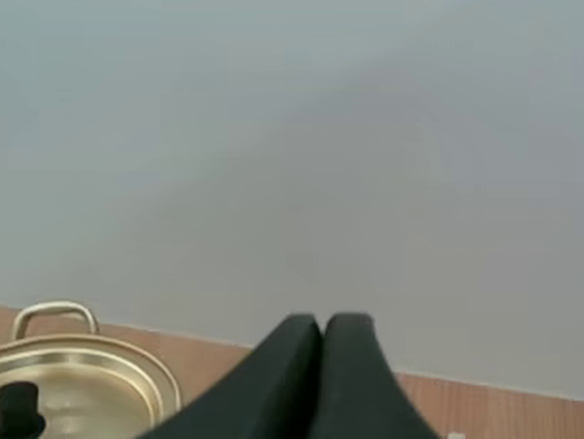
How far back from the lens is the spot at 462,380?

58.7 centimeters

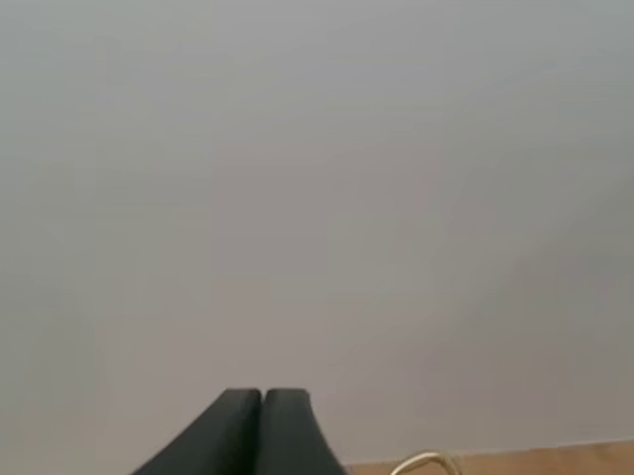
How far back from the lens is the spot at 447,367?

55.2 centimeters

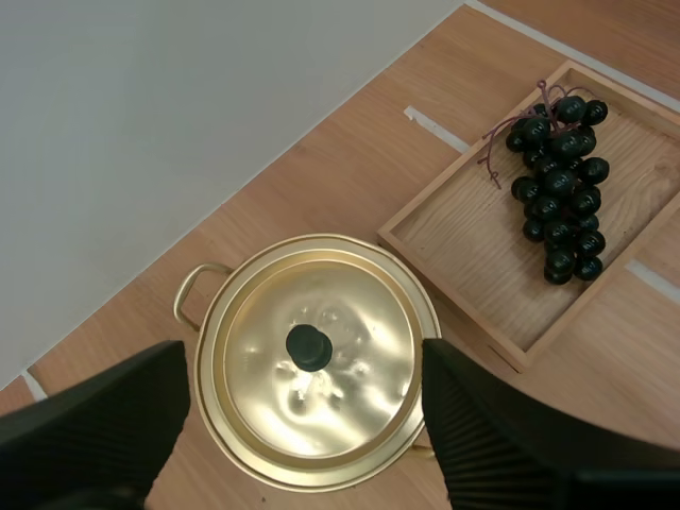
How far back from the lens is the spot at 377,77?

46.1 centimeters

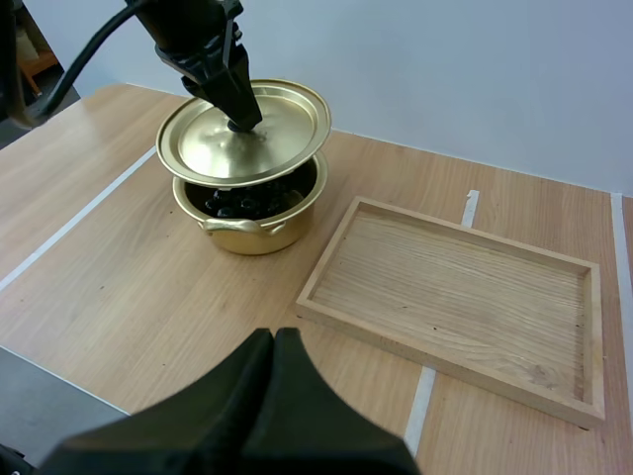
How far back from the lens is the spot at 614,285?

39.0 centimeters

